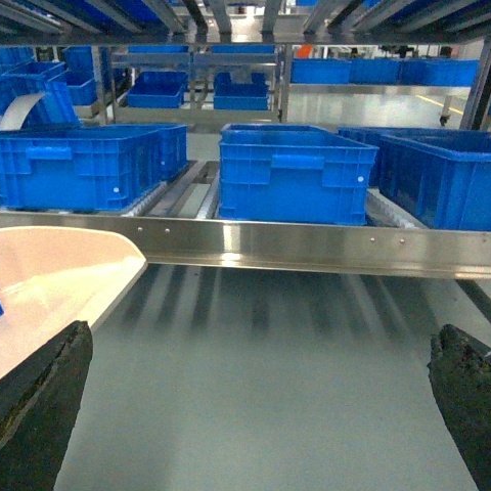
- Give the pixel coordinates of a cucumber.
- I don't see a cucumber.
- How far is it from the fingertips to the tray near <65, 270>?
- Around 336 mm, I'd say.
